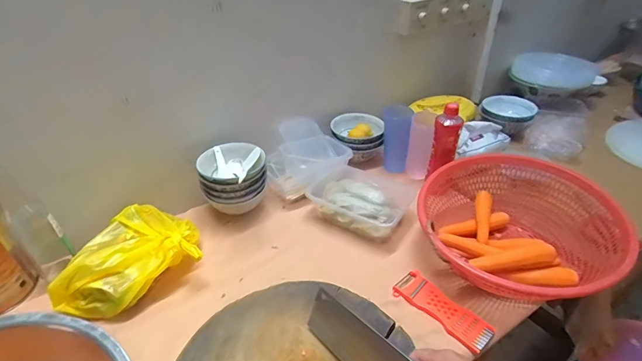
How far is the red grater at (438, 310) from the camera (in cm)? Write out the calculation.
Edges: (400, 279), (487, 344)
True span ≈ 19.1 cm
Span in the image = √((487 − 400)² + (344 − 279)²) = 109 px
Focal length ≈ 360 px
Depth = focal length × true span ÷ span in the image = 360 × 19.1 ÷ 109 = 63.1 cm
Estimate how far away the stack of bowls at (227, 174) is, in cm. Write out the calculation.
Edges: (231, 142), (231, 214)
True span ≈ 16.7 cm
Span in the image = 214 − 142 = 72 px
Depth = focal length × true span ÷ span in the image = 360 × 16.7 ÷ 72 = 83.5 cm
